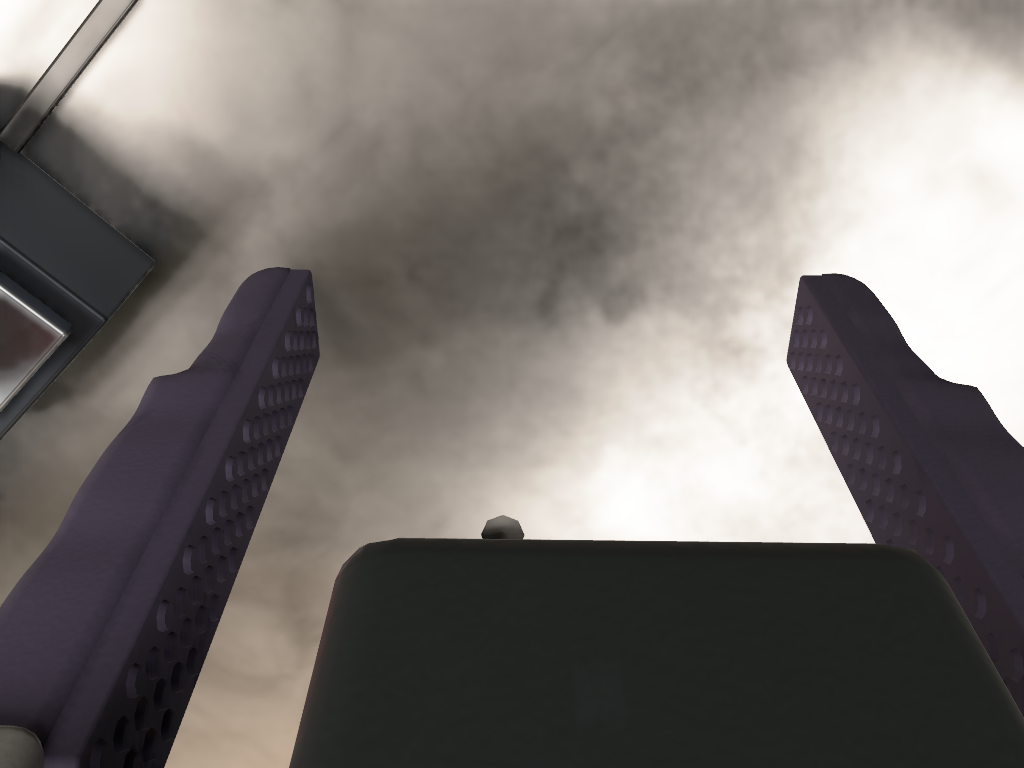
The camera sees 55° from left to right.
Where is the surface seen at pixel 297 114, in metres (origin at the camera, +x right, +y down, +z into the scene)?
(-0.083, -0.104, 0.379)

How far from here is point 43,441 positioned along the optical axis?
17.89 inches

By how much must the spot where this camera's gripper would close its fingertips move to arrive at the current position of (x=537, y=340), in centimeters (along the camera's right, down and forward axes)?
(0.4, -0.7, 25.9)

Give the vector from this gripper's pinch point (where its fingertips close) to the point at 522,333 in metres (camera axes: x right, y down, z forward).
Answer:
(-0.003, -0.010, 0.257)

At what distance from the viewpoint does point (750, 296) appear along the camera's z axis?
416 millimetres

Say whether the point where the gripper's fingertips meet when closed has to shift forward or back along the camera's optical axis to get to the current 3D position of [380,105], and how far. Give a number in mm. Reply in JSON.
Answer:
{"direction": "forward", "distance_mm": 209}

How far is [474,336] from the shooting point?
426 mm

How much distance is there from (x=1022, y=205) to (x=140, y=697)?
0.400 metres

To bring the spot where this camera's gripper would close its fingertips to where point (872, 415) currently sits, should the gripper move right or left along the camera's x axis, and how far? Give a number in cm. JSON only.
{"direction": "right", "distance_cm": 4.0}

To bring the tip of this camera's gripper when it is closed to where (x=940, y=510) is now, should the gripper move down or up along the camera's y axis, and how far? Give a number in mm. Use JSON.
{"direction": "down", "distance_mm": 26}

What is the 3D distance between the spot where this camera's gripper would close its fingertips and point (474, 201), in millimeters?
237

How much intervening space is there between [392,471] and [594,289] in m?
0.130

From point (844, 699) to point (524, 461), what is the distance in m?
0.417

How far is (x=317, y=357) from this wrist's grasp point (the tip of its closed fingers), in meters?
0.041

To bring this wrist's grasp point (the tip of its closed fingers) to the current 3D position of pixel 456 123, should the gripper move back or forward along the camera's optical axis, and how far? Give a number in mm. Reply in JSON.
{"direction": "forward", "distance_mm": 212}

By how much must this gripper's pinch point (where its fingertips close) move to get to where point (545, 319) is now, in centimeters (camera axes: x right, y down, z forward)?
(0.7, -1.6, 25.3)

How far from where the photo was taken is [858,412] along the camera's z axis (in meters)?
0.135

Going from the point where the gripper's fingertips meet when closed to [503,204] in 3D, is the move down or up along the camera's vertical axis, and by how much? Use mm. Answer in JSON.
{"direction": "up", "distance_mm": 61}

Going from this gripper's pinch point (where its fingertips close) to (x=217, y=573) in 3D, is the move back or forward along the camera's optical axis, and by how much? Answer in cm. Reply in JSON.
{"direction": "back", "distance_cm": 5.5}

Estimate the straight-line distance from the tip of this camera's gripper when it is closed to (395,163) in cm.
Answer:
23.9
